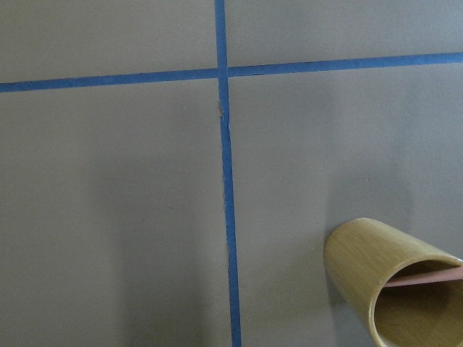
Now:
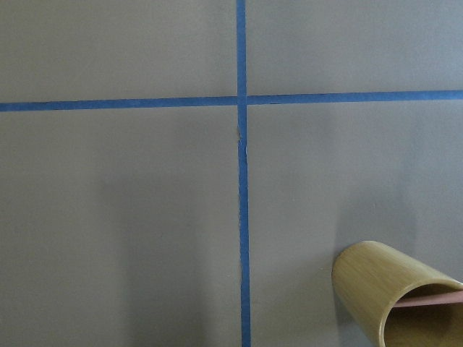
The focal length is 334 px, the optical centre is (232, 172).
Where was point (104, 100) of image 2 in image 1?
[75, 77]
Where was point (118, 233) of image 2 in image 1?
[97, 218]
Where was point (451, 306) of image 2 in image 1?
[448, 284]
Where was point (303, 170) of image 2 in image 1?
[290, 146]
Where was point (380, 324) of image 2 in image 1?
[369, 305]
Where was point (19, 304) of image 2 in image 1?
[0, 296]
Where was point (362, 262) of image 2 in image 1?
[354, 240]
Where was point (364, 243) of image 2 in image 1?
[356, 220]
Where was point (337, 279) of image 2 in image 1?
[328, 259]
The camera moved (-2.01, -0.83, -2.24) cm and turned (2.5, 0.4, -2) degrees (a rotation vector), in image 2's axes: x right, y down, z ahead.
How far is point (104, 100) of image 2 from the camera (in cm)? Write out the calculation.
Match in image 1: (75, 77)
Lens distortion: small
With the camera's turn undone = (75, 77) rotated by (-2.5, -0.4, 2) degrees = (77, 87)
Shift in x = 77 - 104 = -27 px
Pixels from centre = 77 - 232 = -155 px
Depth = (focal length · move right - pixels from centre · move ahead) / shift = (334 · (-2.01) - (-155) · (-2.24)) / (-27) = (-671.34 - 347.2) / (-27) = -1018.54 / (-27) = 37.7 cm
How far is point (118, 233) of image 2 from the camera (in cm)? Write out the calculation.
Match in image 1: (97, 218)
Lens distortion: small
With the camera's turn undone = (97, 218) rotated by (-2.5, -0.4, 2) degrees = (92, 228)
Shift in x = 92 - 118 = -26 px
Pixels from centre = 92 - 232 = -140 px
Depth = (focal length · move right - pixels from centre · move ahead) / shift = (334 · (-2.01) - (-140) · (-2.24)) / (-26) = (-671.34 - 313.6) / (-26) = -984.94 / (-26) = 37.9 cm
